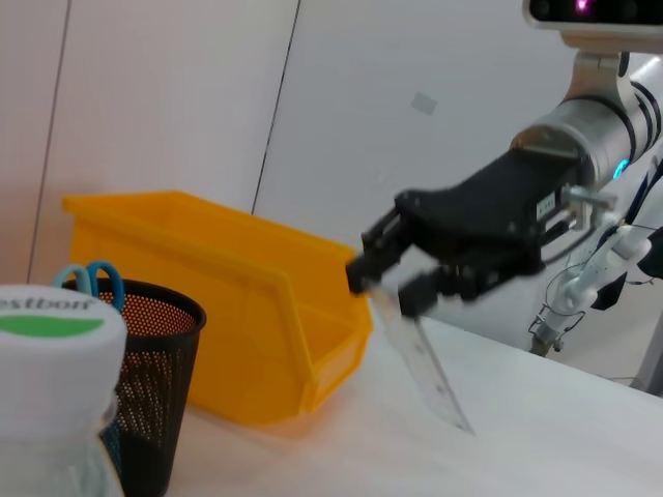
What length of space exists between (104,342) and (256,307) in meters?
0.297

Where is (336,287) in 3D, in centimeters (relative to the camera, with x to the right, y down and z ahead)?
(0.9, 3.0, 51.8)

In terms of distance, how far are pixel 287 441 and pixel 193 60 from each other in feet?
1.328

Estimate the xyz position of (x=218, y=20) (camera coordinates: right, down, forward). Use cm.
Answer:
(-11.2, -24.4, 66.9)

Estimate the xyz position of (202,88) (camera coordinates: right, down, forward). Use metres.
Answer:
(-0.131, -0.175, 0.680)

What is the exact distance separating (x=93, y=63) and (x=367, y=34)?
395mm

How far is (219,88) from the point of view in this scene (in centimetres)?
70.9

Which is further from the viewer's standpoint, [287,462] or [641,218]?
[641,218]

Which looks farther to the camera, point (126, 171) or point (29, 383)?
point (126, 171)

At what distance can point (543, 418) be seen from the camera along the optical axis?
581mm

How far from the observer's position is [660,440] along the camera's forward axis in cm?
60.1

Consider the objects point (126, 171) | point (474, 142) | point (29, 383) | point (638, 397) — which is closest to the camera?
point (29, 383)

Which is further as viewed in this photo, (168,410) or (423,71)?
(423,71)

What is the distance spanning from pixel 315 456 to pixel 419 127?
0.498m

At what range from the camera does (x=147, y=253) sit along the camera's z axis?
1.418 ft

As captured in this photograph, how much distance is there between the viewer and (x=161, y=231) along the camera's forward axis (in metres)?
0.423

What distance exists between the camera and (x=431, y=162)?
0.808 meters

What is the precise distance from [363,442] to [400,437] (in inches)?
1.46

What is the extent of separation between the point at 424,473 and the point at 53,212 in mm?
361

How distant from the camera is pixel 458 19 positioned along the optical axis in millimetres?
773

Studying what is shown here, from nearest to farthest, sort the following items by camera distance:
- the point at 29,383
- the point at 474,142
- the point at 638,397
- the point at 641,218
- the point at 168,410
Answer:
the point at 29,383 < the point at 168,410 < the point at 638,397 < the point at 474,142 < the point at 641,218

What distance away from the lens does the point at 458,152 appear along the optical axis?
79.6cm

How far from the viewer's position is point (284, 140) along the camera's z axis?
0.864 m
